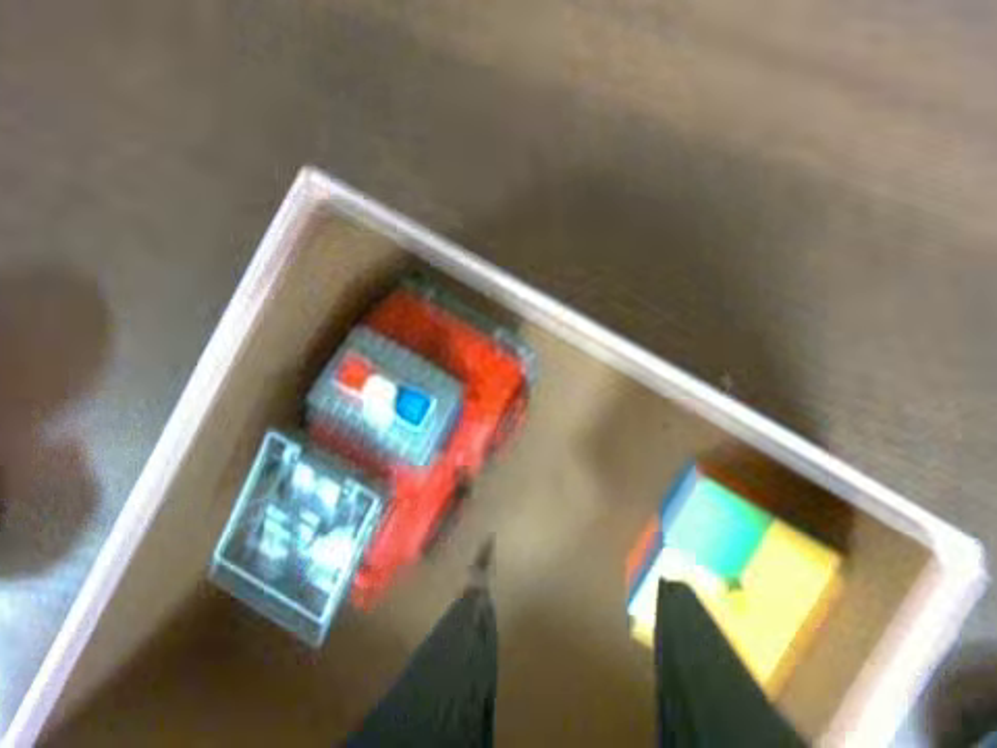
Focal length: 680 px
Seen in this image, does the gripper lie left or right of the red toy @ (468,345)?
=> Right
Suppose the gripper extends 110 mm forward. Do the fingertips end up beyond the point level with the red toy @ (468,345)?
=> No
